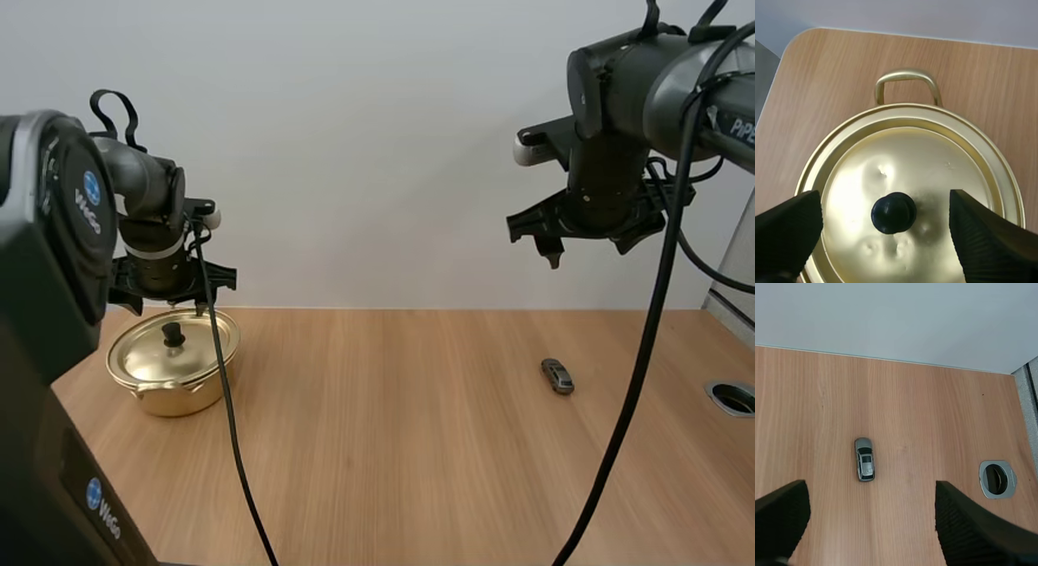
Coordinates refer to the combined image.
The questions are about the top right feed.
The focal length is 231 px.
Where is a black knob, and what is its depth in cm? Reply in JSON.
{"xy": [893, 213], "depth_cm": 14.3}
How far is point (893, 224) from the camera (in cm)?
14.3
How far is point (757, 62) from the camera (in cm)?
128.6
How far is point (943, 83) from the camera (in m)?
0.265
